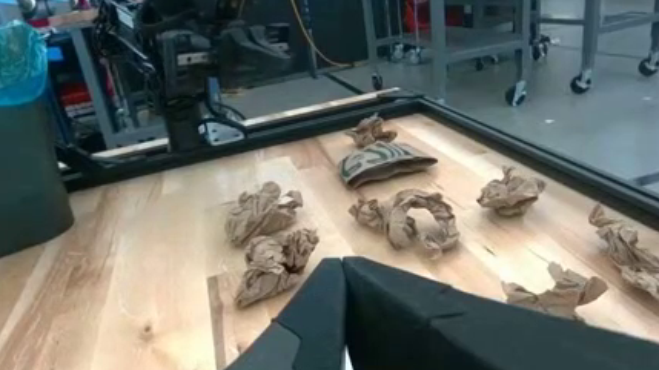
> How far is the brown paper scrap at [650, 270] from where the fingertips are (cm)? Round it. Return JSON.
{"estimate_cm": 34}
